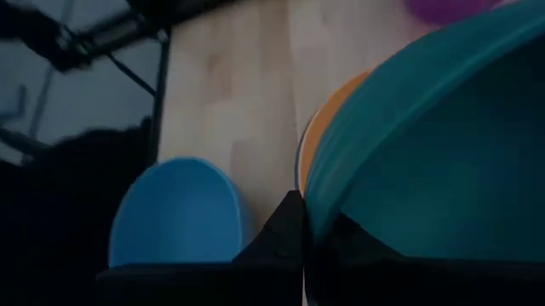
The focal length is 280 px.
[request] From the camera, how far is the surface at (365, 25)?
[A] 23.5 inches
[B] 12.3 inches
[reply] B
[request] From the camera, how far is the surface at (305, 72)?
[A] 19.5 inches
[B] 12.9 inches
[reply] B
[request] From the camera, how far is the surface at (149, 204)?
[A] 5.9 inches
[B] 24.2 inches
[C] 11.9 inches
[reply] C
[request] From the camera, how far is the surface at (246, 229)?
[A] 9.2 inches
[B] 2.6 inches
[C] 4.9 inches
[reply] A
